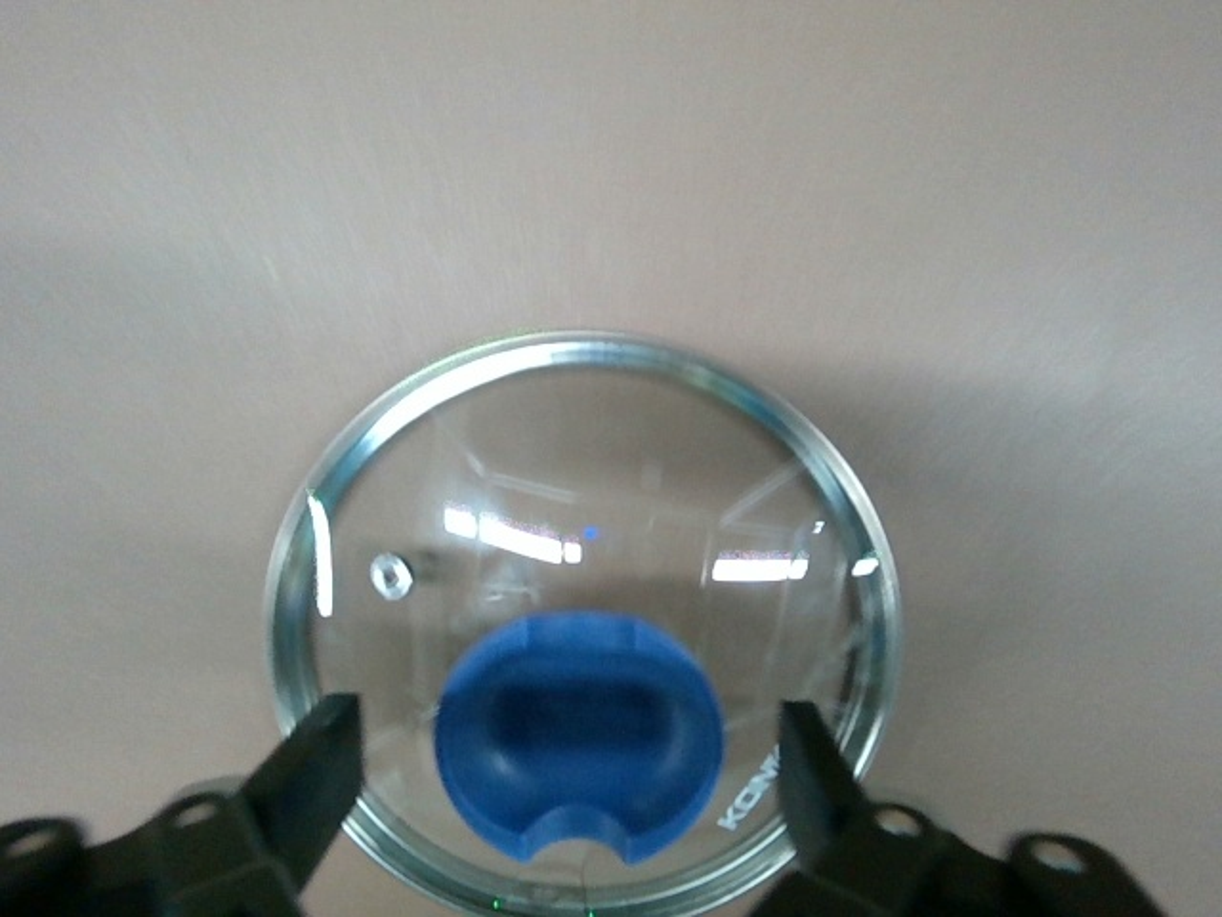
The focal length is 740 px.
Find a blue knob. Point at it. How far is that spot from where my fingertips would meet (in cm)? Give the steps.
Where the fingertips would meet: pixel (570, 746), depth ≈ 16.4 cm
Blue knob: pixel (573, 736), depth ≈ 15.8 cm
Ahead = object depth - fingertip depth = 15.8 - 16.4 = -0.6 cm
Right of the fingertips ≈ 0.1 cm
Down from the fingertips ≈ -0.5 cm
Distance = sqrt(ahead^2 + right^2 + down^2) = sqrt((-0.6)^2 + 0.1^2 + (-0.5)^2) = 0.8 cm
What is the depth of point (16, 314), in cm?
19.2
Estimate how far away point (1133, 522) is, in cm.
20.5
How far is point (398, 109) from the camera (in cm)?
18.5
